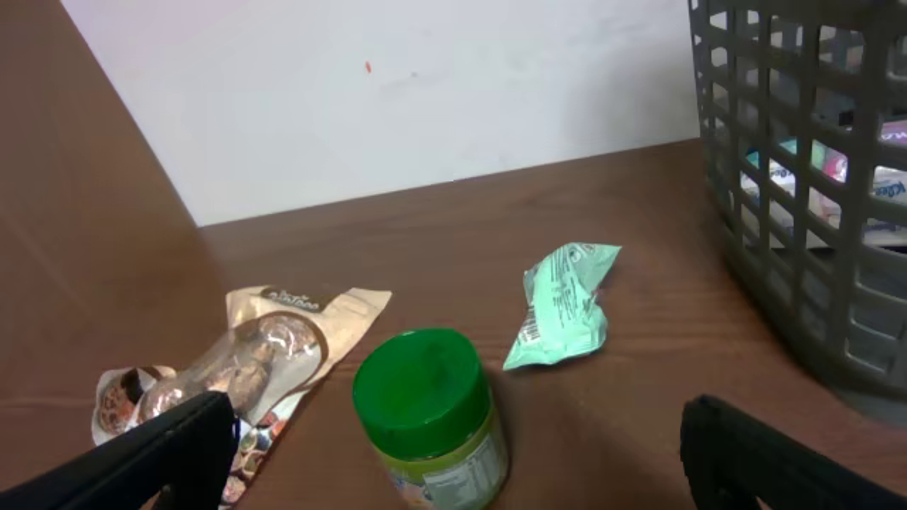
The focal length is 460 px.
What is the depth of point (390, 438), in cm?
20.8
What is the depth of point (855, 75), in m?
0.156
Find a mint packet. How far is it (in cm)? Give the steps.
Location: (564, 325)
Edge pixels: (527, 302), (604, 315)
Span in pixels = √((604 - 527)² + (315 - 302)²) = 78 px
Real span ≈ 5.0 cm
Distance from the camera = focal length × real span / span in pixels = 460 × 5.0 / 78 = 29.5 cm
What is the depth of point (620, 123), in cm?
57.2
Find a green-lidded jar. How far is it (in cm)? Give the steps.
Location: (423, 403)
Edge pixels: (374, 444), (493, 402)
Span in pixels = √((493 - 374)² + (444 - 402)²) = 126 px
Real span ≈ 6.0 cm
Distance from the camera = focal length × real span / span in pixels = 460 × 6.0 / 126 = 21.9 cm
